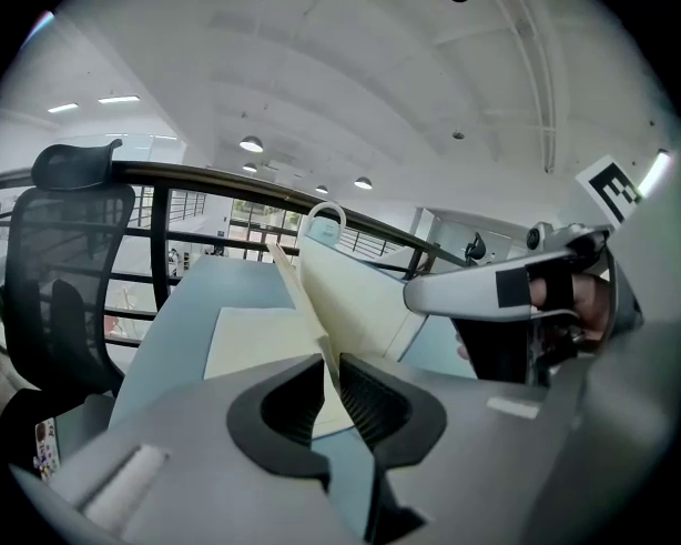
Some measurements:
### Which one's further back, the surface at <434, 188> or the surface at <433, 293>?
A: the surface at <433, 293>
B: the surface at <434, 188>
B

### what is distance of the surface at <428, 161> to the camera
A: 3.74 m
B: 2.41 m
A

### How much distance separates the camera from the surface at <466, 236>?
A: 2.14 m
B: 8.06 m
C: 4.15 m
C

### please estimate depth for the surface at <290, 199>
A: 0.14 m
B: 0.58 m
C: 0.28 m
B

